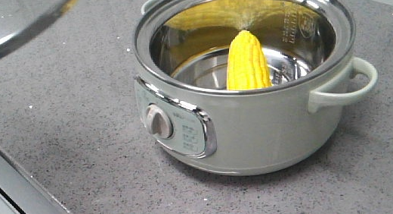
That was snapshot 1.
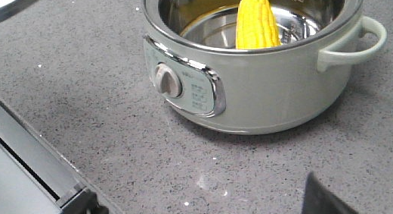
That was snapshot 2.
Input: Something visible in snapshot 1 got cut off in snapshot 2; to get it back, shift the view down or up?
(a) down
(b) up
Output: b
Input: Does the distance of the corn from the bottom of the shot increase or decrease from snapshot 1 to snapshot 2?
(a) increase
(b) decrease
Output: a
